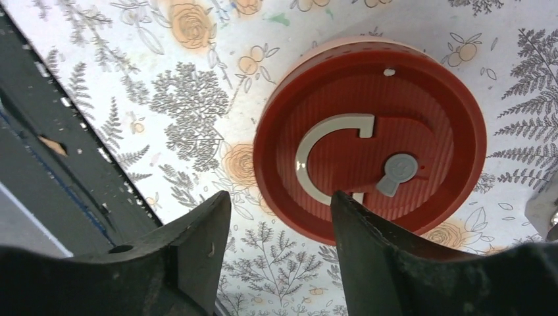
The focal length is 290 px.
estimated depth of the red-orange round insert seen at (372, 141): 5.5 in
